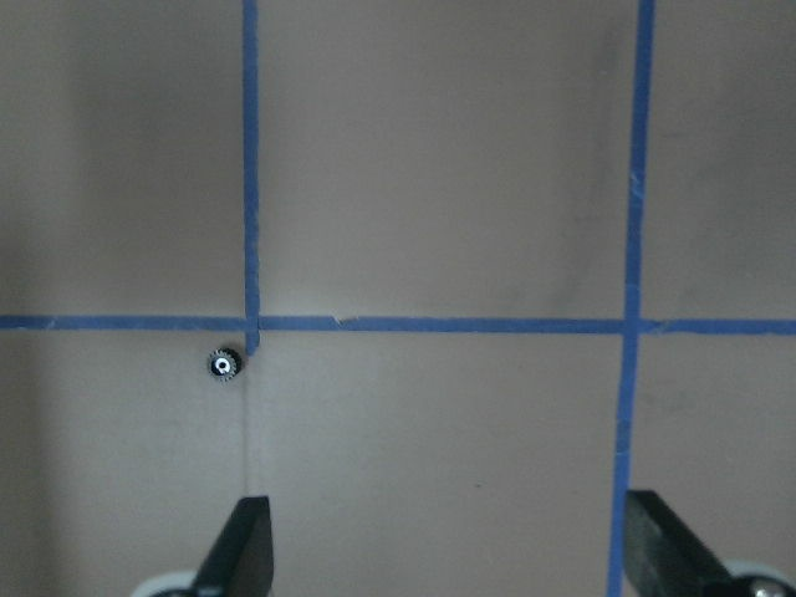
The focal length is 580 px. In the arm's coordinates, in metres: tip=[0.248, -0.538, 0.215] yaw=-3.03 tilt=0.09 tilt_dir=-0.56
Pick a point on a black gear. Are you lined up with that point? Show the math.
Black gear: at (225, 363)
Spot straight below the gripper: (444, 375)
Error right in the picture: about -0.146 m
Error up in the picture: about 0.010 m
Picture right, in the arm's axes = (cos(yaw), sin(yaw)) = (cos(-3.03), sin(-3.03)) = (-0.994, -0.111)
Picture up, in the arm's axes = (-sin(yaw), cos(yaw)) = (0.111, -0.994)
Move = error right * picture right + error up * picture up = -0.146 * (-0.994, -0.111) + 0.010 * (0.111, -0.994) = (0.146, 0.006) m
Target = tip + move = (0.248, -0.538) + (0.146, 0.006) = (0.394, -0.532) m
Distance to move = sqrt(0.146^2 + 0.006^2) = 0.146 m
Lined up (within 0.02 m)? 0.146 >= 0.02, so no
